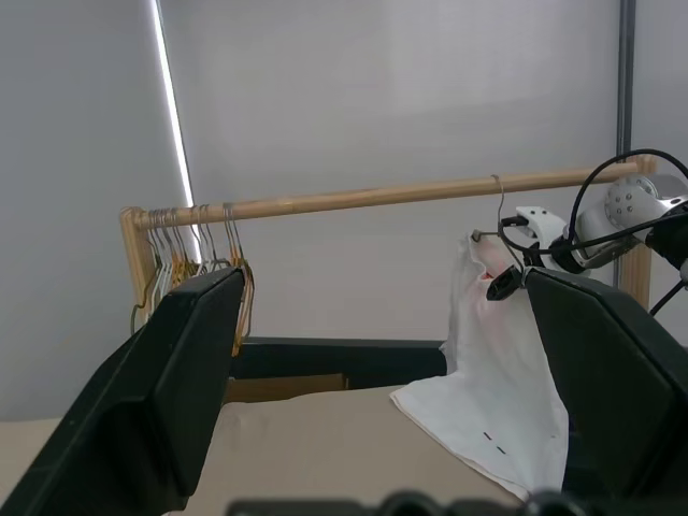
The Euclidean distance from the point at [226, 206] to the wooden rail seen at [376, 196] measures 25.3 centimeters.
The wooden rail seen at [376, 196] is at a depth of 72.6 centimeters.
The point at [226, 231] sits 73.1 centimeters from the camera.
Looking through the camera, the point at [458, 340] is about 66.0 centimeters away.
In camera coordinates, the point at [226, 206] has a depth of 71.4 centimeters.
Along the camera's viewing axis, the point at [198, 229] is 73.1 centimeters out.
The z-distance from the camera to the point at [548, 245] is 45.1 centimeters.
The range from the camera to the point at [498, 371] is 60.2 centimeters.
